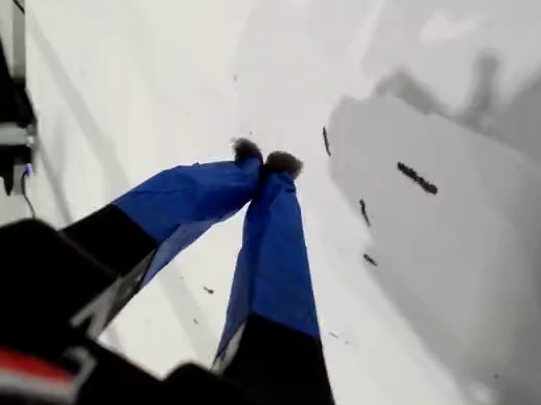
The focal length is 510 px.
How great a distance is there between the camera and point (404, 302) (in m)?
0.18

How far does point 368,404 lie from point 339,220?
0.07 m

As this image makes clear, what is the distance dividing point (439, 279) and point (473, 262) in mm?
14

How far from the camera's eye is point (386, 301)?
184mm

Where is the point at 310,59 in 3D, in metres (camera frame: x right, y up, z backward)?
(0.015, 0.054, -0.194)

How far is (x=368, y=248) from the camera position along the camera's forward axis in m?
0.19

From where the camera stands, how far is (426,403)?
0.18 metres

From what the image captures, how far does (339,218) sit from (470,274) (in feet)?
0.18

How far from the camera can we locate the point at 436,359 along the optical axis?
0.563 feet

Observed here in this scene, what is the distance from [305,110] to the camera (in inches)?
7.88

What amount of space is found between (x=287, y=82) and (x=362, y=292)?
8.7 centimetres

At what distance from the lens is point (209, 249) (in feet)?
0.88

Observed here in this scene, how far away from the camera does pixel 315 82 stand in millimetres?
194

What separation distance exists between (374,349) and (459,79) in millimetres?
101

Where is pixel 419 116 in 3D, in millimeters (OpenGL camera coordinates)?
(46, 27, -160)

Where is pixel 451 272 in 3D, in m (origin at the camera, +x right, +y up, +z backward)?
(0.056, -0.022, -0.161)

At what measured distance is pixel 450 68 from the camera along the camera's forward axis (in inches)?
5.92
